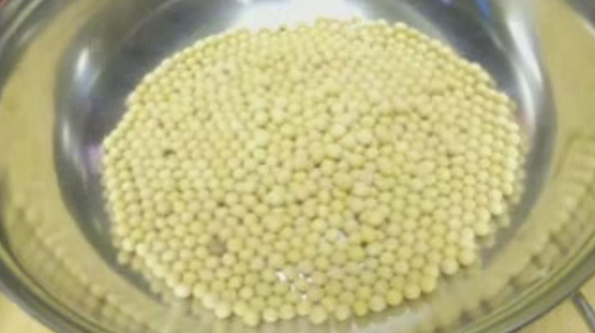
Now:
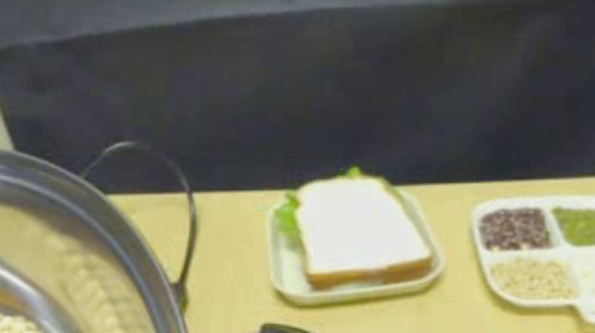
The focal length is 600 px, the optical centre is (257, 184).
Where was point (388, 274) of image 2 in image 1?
out of view
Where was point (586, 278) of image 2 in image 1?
out of view
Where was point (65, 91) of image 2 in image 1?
out of view
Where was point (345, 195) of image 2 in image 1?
out of view
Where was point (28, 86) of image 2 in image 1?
out of view
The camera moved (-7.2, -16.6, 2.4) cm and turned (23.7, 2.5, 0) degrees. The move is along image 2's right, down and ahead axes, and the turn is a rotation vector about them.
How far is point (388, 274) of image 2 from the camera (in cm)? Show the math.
In image 1: out of view, so can't triangulate
Depth ≈ 48.7 cm
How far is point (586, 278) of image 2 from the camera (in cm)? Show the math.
In image 1: out of view, so can't triangulate
Depth ≈ 45.1 cm
